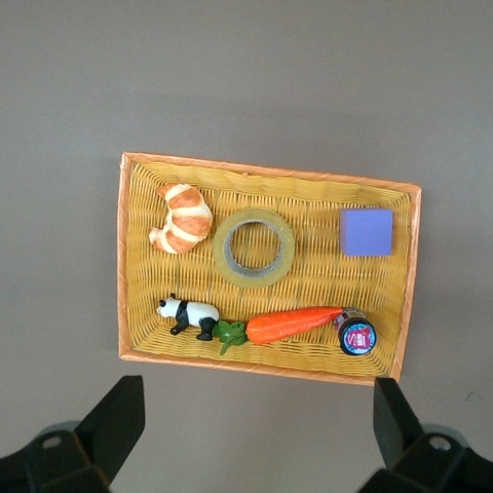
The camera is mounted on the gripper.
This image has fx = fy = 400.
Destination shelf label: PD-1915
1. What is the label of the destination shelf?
It is PD-1915.
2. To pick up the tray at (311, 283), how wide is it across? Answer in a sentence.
I'd say 0.276 meters.
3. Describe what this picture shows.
A yellow wicker basket on a grey surface holds a croissant, a roll of tape, a blue-purple block, a toy panda, a carrot and a small dark jar, with two black gripper fingers at the bottom of the view.
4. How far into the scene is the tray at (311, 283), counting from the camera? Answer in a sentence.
The depth is 0.596 meters.
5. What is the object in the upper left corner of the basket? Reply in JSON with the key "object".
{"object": "croissant"}
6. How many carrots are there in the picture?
There is one carrot.
